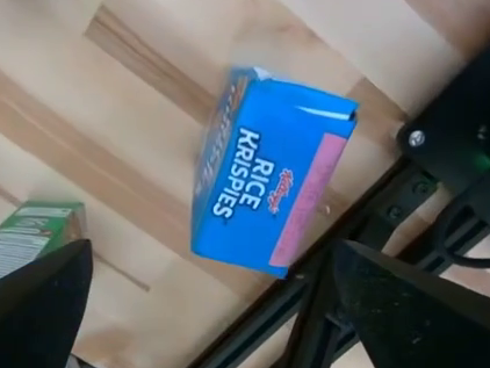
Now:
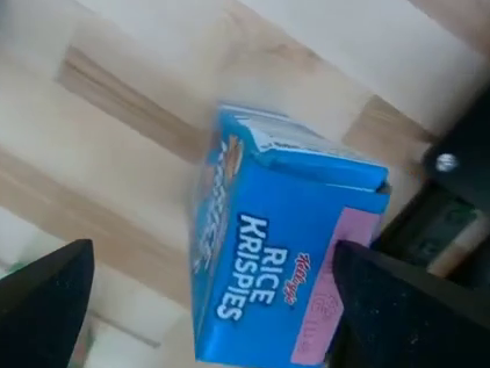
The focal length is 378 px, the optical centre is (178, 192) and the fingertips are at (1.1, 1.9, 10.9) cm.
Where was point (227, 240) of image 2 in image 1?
[228, 150]
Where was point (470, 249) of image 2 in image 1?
[429, 221]
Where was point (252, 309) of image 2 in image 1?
[241, 210]
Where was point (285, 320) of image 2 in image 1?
[266, 226]
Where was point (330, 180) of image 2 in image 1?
[313, 107]
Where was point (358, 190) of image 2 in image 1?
[335, 117]
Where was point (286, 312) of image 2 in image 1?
[268, 219]
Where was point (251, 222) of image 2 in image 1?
[247, 134]
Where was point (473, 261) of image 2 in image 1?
[431, 231]
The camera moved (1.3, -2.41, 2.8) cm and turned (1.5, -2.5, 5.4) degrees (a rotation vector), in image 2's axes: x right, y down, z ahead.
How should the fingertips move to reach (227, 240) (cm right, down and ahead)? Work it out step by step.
Match in image 1: (228, 150)
Lens distortion: small
Without the rotation = (228, 150) rotated by (-1.5, 2.5, -5.4) degrees = (241, 154)
Shift in y = 154 - 240 = -86 px
Pixels from centre = 154 - 192 = -38 px
Depth = (focal length * move down - pixels from centre * move ahead) / shift = (378 * (-2.41) - (-38) * 2.8) / (-86) = (-910.98 - (-106.4)) / (-86) = -804.58 / (-86) = 9.4 cm
Right of the camera = (x - centre x) * depth / focal length = (227 - 178) * 9.4 / 378 = 1.2 cm
Down from the camera = (y - centre y) * depth / focal length = (240 - 192) * 9.4 / 378 = 1.2 cm
Offset = (right, down, depth) - fingertips = (1.2, 1.2, 9.4) - (1.1, 1.9, 10.9) = (0.1, -0.7, -1.5) cm
Would closing now pinch that exact spot? maybe
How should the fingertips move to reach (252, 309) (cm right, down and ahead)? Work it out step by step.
Match in image 1: (241, 210)
Lens distortion: small
Without the rotation = (241, 210) rotated by (-1.5, 2.5, -5.4) degrees = (260, 213)
Shift in y = 213 - 309 = -96 px
Pixels from centre = 213 - 192 = 21 px
Depth = (focal length * move down - pixels from centre * move ahead) / shift = (378 * (-2.41) - 21 * 2.8) / (-96) = (-910.98 - 58.8) / (-96) = -969.78 / (-96) = 10.1 cm
Right of the camera = (x - centre x) * depth / focal length = (252 - 178) * 10.1 / 378 = 2.0 cm
Down from the camera = (y - centre y) * depth / focal length = (309 - 192) * 10.1 / 378 = 3.1 cm
Offset = (right, down, depth) - fingertips = (2.0, 3.1, 10.1) - (1.1, 1.9, 10.9) = (0.9, 1.2, -0.8) cm
Would closing now pinch that exact spot? yes
